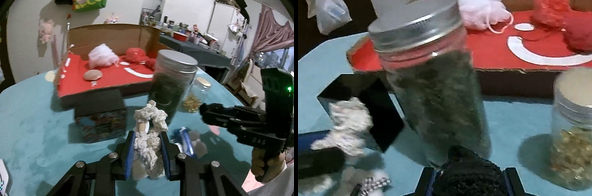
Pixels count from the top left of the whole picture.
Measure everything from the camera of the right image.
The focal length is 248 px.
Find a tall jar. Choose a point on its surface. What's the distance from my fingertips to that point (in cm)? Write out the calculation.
Where the fingertips would meet: pixel (469, 180), depth: about 12.9 cm
Tall jar: pixel (438, 85), depth: about 14.1 cm
Ahead = object depth - fingertip depth = 14.1 - 12.9 = 1.2 cm
Right of the fingertips: about -1.8 cm
Down from the fingertips: about -5.2 cm
Distance = sqrt(ahead^2 + right^2 + down^2) = sqrt(1.2^2 + (-1.8)^2 + (-5.2)^2) = 5.6 cm
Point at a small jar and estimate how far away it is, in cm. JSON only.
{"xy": [583, 129], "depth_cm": 12.6}
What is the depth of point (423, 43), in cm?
12.2
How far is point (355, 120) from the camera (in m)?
0.16
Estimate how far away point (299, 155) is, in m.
0.13
